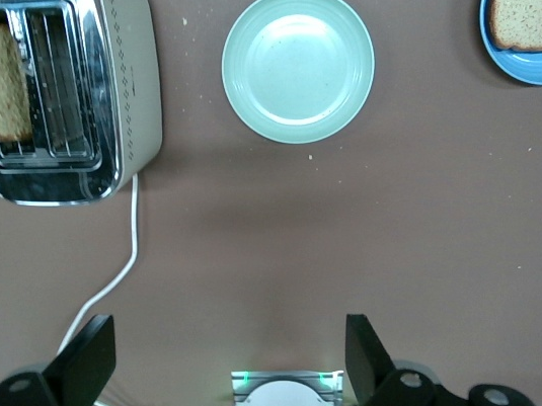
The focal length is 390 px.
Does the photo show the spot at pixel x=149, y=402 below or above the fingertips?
Below
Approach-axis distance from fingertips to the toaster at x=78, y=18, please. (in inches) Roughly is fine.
~8 inches
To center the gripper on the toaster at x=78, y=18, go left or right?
Left
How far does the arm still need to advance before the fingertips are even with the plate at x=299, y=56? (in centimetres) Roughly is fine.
~38 centimetres
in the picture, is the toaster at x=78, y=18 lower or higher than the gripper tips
Higher
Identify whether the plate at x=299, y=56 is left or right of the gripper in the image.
Right
